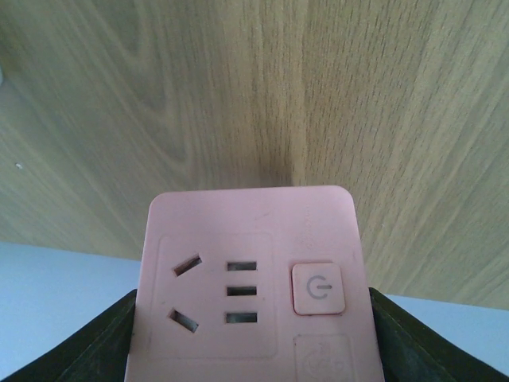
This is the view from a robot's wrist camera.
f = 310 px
Depth estimate for the power button, please. [inches]
=> 2.9 inches
what depth is the socket at pixel [253, 294] at
[inches]
=> 3.1 inches
Tell me the width of the power button in the real world. [inches]
=> 0.5 inches
The socket at pixel [253, 294] is how far from the power button at pixel [319, 294] in inches?
=> 0.6 inches
